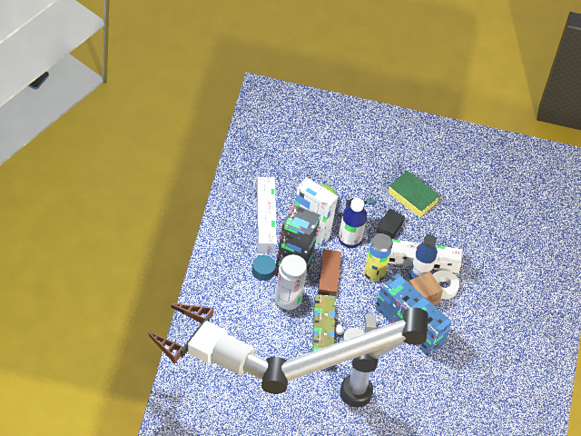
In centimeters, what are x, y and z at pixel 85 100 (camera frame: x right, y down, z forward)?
(-61.7, -35.4, 549.1)

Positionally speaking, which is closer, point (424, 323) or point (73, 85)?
point (424, 323)

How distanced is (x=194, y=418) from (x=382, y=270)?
1.950 feet

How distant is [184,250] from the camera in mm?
5203

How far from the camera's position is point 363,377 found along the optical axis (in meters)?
4.104

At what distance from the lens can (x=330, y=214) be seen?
4.362 meters

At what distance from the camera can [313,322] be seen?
4.287m

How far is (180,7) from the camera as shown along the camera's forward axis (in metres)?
5.749

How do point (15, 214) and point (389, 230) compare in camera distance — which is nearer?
point (389, 230)

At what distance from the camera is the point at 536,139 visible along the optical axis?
4.713 metres

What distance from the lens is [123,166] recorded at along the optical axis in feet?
17.576

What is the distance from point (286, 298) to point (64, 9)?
1.477 metres

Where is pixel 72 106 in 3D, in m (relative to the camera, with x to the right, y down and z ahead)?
(-0.655, -0.334, 5.465)

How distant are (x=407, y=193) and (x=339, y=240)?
218 mm

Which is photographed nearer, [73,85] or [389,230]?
[389,230]

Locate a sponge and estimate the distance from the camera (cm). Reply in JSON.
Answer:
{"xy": [413, 193], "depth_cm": 452.8}

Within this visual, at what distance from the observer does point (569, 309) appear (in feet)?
14.461

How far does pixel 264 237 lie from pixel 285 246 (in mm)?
132

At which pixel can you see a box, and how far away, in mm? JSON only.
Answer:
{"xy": [323, 322], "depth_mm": 4270}
